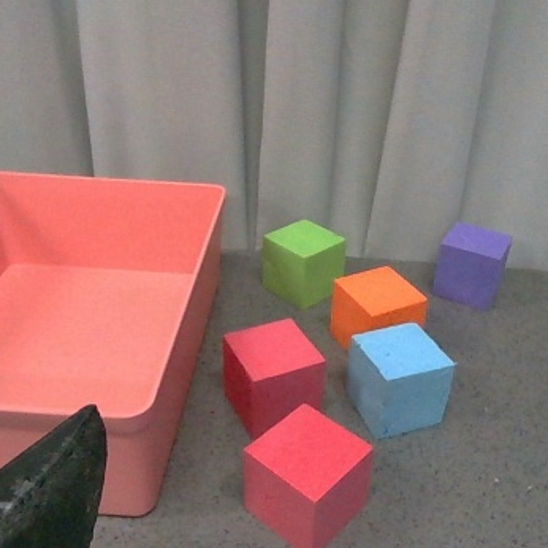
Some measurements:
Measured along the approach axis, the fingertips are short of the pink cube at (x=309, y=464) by 21 cm.
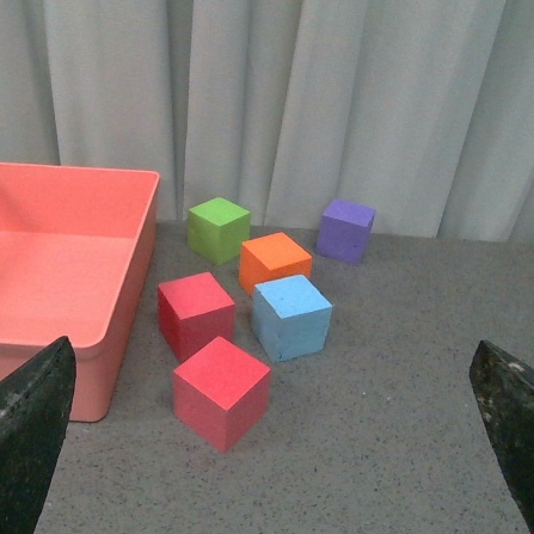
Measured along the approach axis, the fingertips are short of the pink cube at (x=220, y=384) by 21 cm.
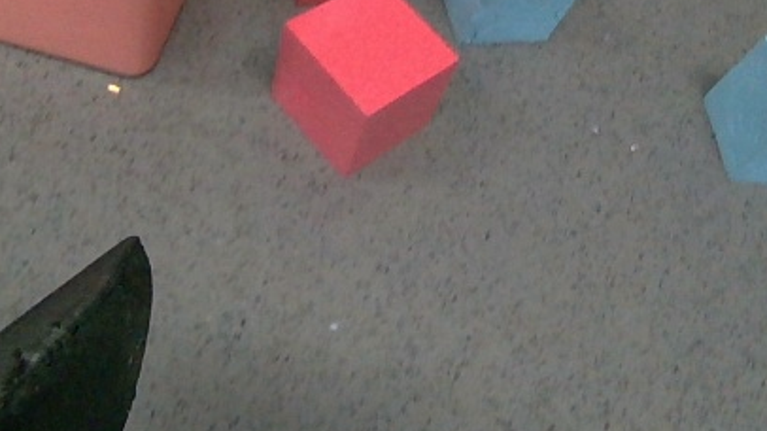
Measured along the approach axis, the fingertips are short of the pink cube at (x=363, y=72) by 22 cm.
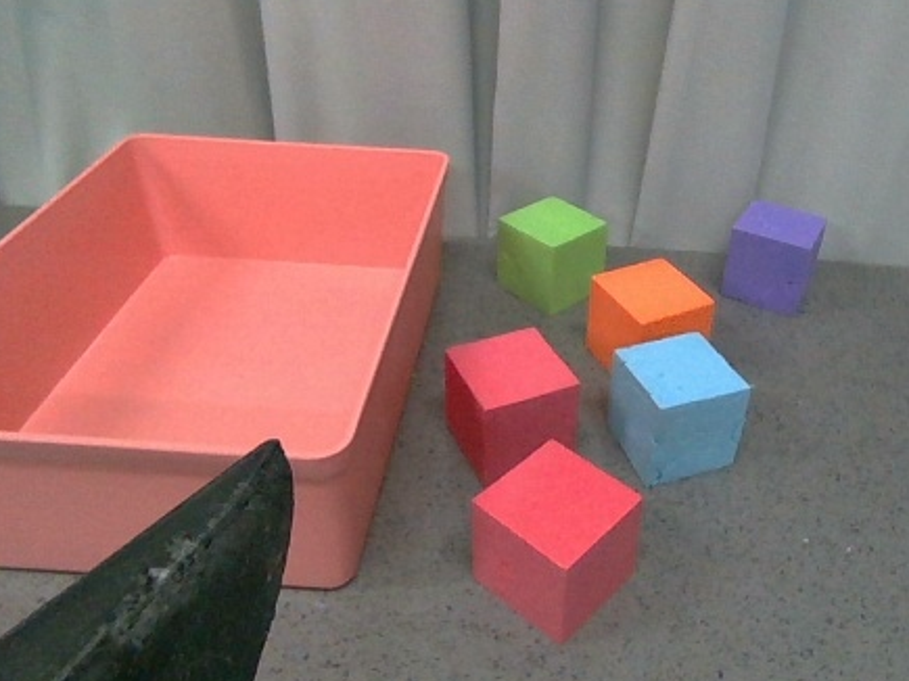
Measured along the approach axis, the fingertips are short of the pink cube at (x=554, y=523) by 21 cm.
